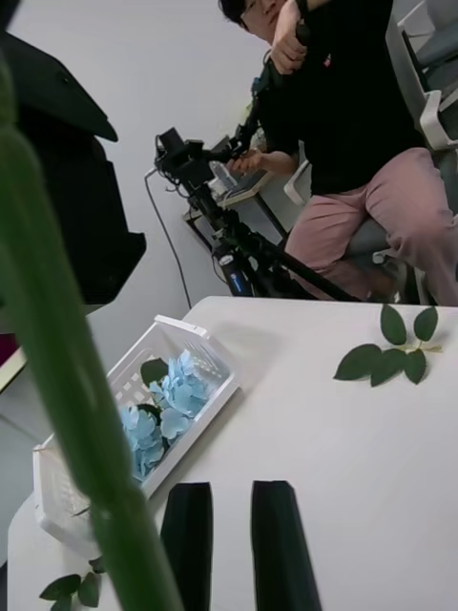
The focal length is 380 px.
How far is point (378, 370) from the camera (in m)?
0.474
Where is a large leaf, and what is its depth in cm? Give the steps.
Position in the image: (360, 361)
Endpoints: (349, 380), (367, 344)
Size in pixels = sqrt((367 - 349)^2 + (380 - 344)^2) = 40 px
Real size: about 5.4 cm
Depth = focal length * real size / size in pixels = 380 * 5.4 / 40 = 51.3 cm
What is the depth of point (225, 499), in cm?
48.9
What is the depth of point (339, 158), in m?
1.266
